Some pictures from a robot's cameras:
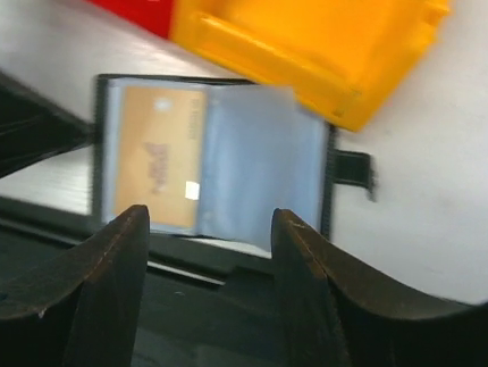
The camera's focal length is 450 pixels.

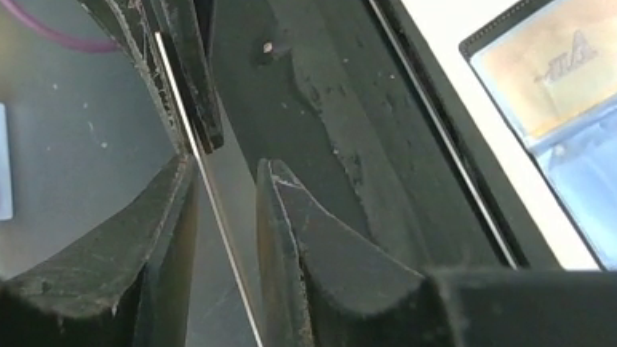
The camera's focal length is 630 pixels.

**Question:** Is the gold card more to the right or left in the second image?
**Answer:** Right

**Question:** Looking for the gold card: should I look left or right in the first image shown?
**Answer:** Left

